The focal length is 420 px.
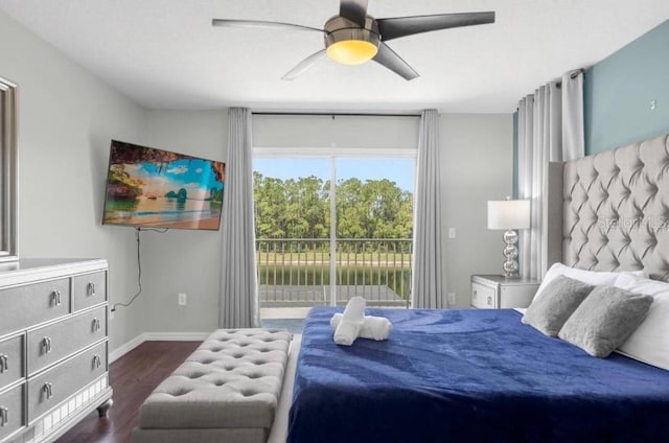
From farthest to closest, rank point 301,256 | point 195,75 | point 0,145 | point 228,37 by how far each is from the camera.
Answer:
1. point 301,256
2. point 195,75
3. point 228,37
4. point 0,145

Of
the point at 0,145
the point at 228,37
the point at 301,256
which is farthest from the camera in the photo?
the point at 301,256

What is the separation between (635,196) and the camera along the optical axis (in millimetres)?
2738

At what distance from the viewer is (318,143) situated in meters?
4.77

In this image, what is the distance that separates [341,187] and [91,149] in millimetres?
2551

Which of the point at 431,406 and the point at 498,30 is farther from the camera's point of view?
the point at 498,30

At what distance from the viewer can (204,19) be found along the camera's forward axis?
2664 millimetres

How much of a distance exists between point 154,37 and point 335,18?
1.56 meters

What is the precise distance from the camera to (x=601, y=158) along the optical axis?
3.09 metres

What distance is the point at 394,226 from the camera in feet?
17.0

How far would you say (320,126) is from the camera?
15.6ft

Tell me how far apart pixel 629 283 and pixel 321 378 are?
1.92m

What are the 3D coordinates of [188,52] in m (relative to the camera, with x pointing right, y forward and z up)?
(-1.10, 3.17, 1.28)

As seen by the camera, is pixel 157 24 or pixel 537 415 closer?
pixel 537 415

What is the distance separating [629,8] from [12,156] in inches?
150

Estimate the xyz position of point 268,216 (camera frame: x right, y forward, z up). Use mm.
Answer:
(-800, 5051, 57)

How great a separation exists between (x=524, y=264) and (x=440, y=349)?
2.55m

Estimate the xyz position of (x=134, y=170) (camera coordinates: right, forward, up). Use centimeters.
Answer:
(-181, 379, 46)

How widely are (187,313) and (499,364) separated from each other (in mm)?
3662

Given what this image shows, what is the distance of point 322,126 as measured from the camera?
477cm

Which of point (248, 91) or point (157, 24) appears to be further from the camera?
point (248, 91)

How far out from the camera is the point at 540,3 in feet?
8.10

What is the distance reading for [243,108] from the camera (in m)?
4.60
